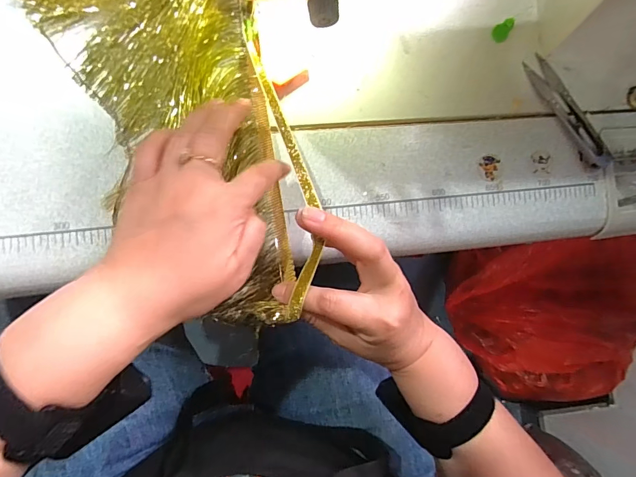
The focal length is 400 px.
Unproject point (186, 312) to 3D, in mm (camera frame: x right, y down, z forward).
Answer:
(-79, 45, 242)

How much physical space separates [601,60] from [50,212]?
0.468 m

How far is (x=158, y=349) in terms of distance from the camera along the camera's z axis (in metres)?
0.456

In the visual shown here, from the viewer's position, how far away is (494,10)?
14.28 inches

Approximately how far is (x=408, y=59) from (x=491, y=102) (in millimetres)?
85

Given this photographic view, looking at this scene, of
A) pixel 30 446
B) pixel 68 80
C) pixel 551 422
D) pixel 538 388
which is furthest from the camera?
pixel 551 422

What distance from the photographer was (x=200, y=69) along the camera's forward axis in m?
0.321

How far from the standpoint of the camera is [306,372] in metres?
0.440

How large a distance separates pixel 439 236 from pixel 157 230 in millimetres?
232

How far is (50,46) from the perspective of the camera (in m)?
0.307

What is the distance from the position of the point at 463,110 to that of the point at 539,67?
84 millimetres

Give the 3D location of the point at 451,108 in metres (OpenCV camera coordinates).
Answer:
(0.119, -0.116, 0.358)

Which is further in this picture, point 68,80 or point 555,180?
point 555,180

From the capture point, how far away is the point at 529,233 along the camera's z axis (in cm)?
37.1

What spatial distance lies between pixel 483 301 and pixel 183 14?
2.686 ft

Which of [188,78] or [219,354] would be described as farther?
[219,354]

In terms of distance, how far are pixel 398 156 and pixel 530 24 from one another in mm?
178

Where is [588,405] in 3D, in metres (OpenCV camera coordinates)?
(0.736, 0.453, 1.091)

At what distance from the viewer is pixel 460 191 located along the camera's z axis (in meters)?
0.352

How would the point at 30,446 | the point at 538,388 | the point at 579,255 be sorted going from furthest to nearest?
the point at 538,388 → the point at 579,255 → the point at 30,446

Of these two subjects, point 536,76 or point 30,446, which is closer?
point 30,446

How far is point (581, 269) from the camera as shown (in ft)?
2.920

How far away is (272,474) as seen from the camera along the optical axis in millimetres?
336
